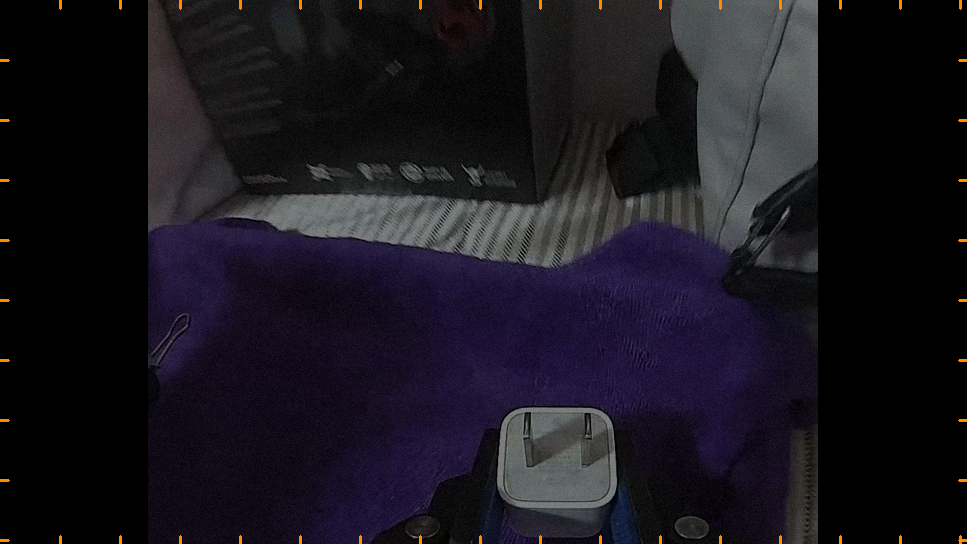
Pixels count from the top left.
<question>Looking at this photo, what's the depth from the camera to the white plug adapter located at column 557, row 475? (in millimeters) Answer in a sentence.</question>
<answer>The white plug adapter located at column 557, row 475 is at a depth of 89 mm.</answer>
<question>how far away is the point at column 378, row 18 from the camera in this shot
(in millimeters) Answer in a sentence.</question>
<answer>The estimated depth of the point at column 378, row 18 from the camera is 162 mm.</answer>
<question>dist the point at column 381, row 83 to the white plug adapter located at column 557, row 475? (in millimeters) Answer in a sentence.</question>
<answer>distance from the point at column 381, row 83 to the white plug adapter located at column 557, row 475 is roughly 178 mm</answer>
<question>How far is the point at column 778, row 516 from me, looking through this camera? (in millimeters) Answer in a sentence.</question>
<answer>The distance from the camera to the point at column 778, row 516 comes out to 79 mm.</answer>
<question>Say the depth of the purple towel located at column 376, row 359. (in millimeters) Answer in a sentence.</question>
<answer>Relative to the camera, the purple towel located at column 376, row 359 sits at a depth of 169 mm.</answer>
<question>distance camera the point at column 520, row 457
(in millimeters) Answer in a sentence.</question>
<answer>The camera sees the point at column 520, row 457 at a depth of 92 mm.</answer>
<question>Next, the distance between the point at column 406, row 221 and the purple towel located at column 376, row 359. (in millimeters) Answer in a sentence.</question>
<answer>Between the point at column 406, row 221 and the purple towel located at column 376, row 359, the distance is 85 mm.</answer>
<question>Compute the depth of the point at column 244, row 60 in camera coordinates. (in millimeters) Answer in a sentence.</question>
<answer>The distance between the lens and the point at column 244, row 60 is 193 mm.</answer>
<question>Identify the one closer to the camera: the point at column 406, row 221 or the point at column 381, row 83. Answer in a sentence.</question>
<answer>Between the point at column 406, row 221 and the point at column 381, row 83, the lens is nearest to the point at column 381, row 83.</answer>
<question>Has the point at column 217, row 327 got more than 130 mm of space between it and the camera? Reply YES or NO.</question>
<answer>YES</answer>
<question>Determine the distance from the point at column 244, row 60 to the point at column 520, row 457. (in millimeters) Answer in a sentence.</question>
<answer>The point at column 244, row 60 and the point at column 520, row 457 sit about 232 mm from each other.</answer>
